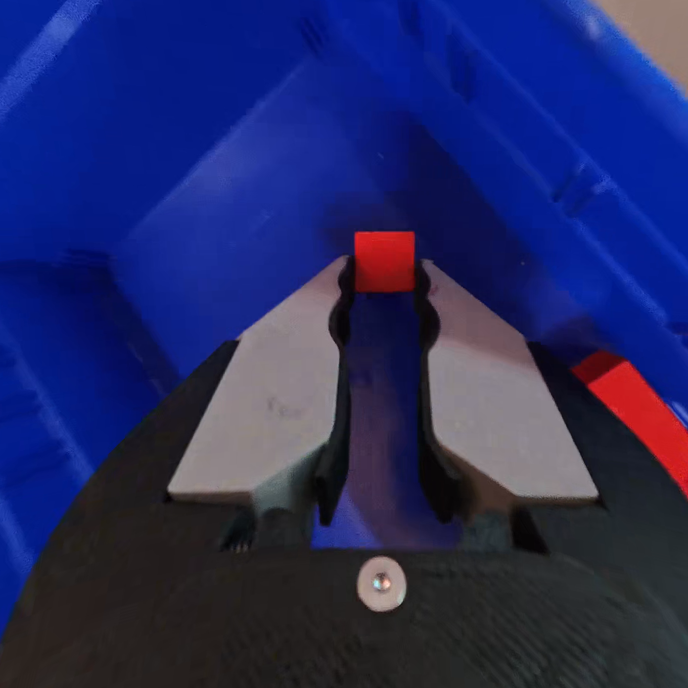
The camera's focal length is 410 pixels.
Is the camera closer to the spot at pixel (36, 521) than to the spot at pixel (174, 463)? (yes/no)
no
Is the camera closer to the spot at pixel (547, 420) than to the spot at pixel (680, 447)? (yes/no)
yes
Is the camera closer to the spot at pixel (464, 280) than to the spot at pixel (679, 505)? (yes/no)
no
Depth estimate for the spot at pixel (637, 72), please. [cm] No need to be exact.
about 6 cm
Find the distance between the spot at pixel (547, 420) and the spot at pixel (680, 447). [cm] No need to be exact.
about 8 cm
